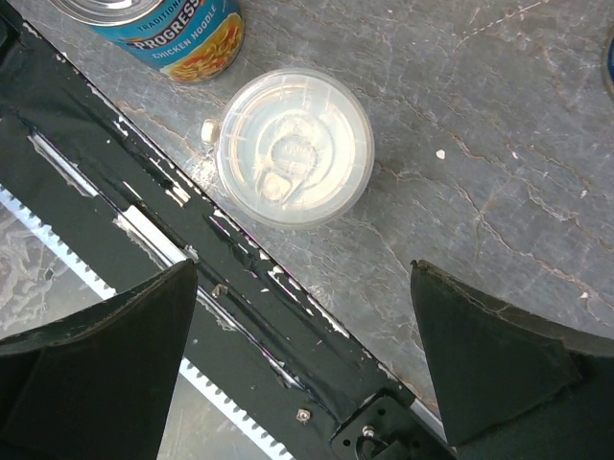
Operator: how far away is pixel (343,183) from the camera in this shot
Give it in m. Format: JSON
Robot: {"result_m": 0.155}
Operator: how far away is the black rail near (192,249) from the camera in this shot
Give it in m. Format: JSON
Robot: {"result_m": 0.307}
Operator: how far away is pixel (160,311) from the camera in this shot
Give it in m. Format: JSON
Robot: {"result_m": 0.113}
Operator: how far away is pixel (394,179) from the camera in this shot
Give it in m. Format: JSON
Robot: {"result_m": 0.290}
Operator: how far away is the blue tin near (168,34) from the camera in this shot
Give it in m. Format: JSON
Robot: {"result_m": 0.207}
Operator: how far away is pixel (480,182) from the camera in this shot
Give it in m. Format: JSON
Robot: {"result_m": 0.285}
